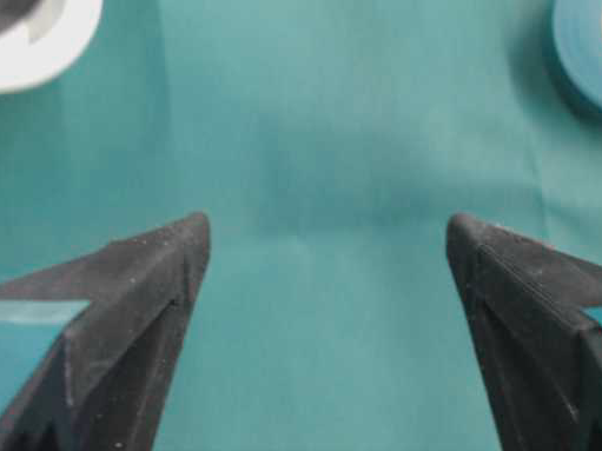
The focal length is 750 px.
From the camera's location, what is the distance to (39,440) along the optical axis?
0.09m

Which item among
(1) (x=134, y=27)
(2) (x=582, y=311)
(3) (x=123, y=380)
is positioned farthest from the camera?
(1) (x=134, y=27)

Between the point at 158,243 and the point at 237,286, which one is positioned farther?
the point at 237,286

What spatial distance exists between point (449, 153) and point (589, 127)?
0.173ft

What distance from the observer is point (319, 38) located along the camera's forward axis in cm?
28.7

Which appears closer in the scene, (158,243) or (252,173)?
(158,243)

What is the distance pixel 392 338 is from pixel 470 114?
0.289ft

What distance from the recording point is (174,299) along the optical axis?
145mm

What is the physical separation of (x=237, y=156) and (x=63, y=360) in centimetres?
19.3

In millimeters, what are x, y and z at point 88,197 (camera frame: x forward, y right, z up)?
(283, -80, 11)

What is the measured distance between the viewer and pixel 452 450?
0.862 ft

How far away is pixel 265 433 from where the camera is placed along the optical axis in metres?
0.27

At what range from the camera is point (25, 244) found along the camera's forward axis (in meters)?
0.28

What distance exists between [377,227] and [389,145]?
31 mm

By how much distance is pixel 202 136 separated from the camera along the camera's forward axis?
284 millimetres

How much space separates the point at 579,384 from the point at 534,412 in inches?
1.17

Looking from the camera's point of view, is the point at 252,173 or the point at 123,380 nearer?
the point at 123,380

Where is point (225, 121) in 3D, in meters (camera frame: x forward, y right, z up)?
(0.284, -0.029, 0.039)

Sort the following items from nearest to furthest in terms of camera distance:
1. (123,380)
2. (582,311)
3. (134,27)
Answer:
(582,311) → (123,380) → (134,27)

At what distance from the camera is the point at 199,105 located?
0.936 feet

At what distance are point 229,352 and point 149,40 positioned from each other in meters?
0.12

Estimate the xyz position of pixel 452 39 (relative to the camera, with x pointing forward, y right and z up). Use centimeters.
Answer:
(28.4, 5.8, 7.1)

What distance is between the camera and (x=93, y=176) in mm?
284
